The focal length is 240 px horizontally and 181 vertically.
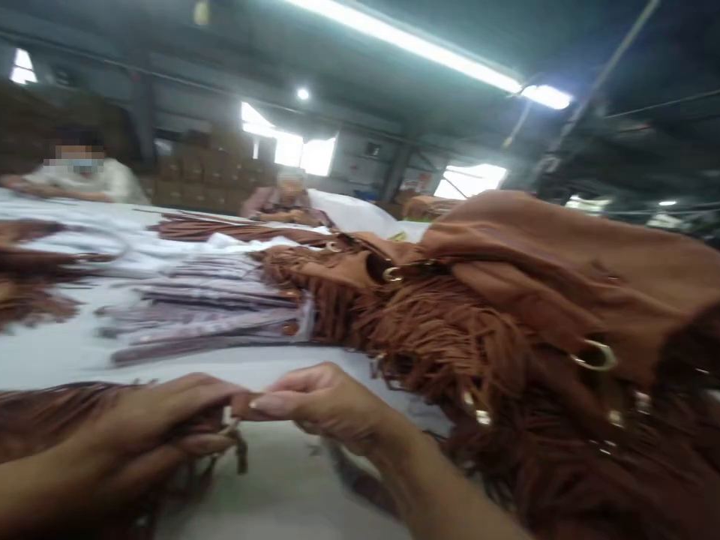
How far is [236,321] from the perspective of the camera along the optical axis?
372 mm

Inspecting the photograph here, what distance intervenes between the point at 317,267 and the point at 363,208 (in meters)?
0.560

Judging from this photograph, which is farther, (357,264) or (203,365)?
(357,264)

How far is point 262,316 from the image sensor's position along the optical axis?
400 millimetres

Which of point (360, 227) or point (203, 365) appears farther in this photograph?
point (360, 227)

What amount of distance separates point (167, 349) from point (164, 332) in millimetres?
33

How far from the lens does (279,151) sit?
7.467 metres

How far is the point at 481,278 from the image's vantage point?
33.7cm

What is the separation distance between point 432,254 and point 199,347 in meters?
0.401

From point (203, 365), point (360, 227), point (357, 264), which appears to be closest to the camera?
point (203, 365)

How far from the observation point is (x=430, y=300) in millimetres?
341

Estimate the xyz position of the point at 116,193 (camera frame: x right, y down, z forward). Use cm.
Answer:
(-132.7, -56.0, 115.8)

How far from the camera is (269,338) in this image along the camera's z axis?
382mm

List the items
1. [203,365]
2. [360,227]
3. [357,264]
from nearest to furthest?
[203,365]
[357,264]
[360,227]

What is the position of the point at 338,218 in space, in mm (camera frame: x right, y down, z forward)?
(-86, -271, 939)

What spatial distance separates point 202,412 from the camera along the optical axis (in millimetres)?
162

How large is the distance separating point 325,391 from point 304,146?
9.743 metres

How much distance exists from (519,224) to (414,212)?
1.216m

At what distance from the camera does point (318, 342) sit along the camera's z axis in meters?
0.416

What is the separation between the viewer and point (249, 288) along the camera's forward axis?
0.427 meters

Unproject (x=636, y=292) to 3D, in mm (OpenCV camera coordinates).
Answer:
(301, 33, 298)

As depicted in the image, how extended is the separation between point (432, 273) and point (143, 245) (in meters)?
0.785
